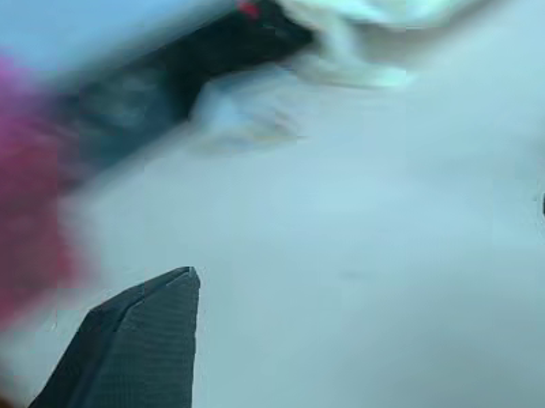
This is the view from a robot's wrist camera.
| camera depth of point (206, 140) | 55.1 centimetres. |
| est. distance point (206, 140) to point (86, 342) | 48.2 centimetres. |
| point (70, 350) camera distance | 7.8 centimetres. |
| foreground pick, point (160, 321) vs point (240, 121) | Point (160, 321). |
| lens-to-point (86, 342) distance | 7.8 centimetres. |
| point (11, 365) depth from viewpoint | 34.3 centimetres. |
